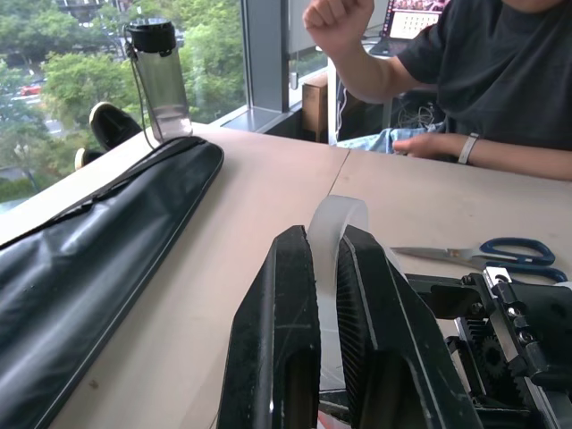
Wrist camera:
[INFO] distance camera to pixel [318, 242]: 4 inches
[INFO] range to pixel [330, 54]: 24 inches
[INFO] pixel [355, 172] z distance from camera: 20 inches
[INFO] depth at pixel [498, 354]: 5 inches
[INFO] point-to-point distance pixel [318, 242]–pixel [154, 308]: 10 inches
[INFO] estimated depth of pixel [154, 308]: 12 inches
